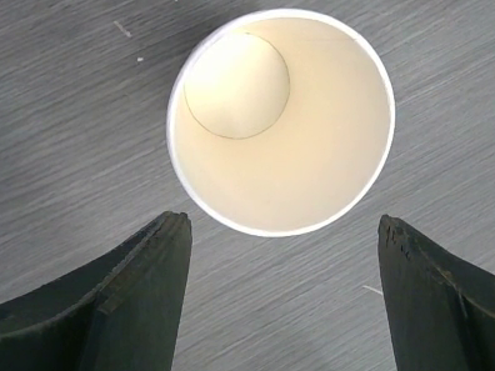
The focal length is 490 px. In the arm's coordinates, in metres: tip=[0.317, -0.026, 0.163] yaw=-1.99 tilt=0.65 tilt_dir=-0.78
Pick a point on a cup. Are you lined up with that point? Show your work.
Cup: at (283, 109)
Going straight down, the gripper lands at: (219, 128)
Gap right in the image: about 0.037 m
Gap up in the image: about 0.010 m
Image right, in the arm's axes = (cos(yaw), sin(yaw)) = (cos(-1.99), sin(-1.99)) = (-0.407, -0.913)
Image up, in the arm's axes = (-sin(yaw), cos(yaw)) = (0.913, -0.407)
Move = gap right * image right + gap up * image up = 0.037 * (-0.407, -0.913) + 0.010 * (0.913, -0.407) = (-0.006, -0.038) m
Target = tip + move = (0.317, -0.026) + (-0.006, -0.038) = (0.311, -0.064) m
Distance to move = sqrt((-0.006)^2 + (-0.038)^2) = 0.038 m
Lined up (within 0.02 m)? 0.038 >= 0.02, so no
